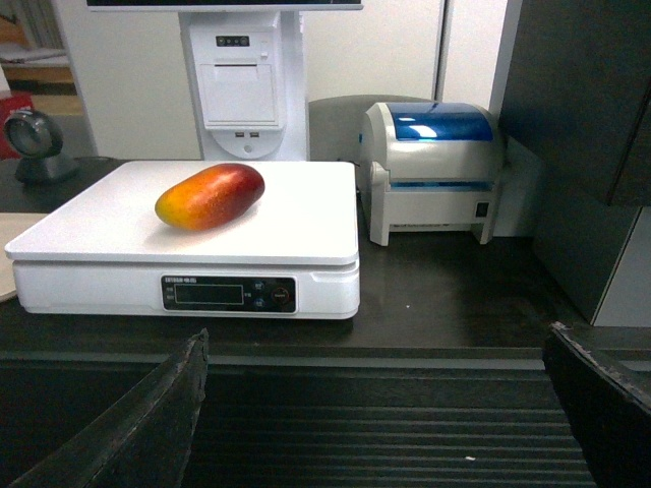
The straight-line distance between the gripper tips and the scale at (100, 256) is thirty-seven centimetres.
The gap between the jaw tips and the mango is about thirty-four centimetres.
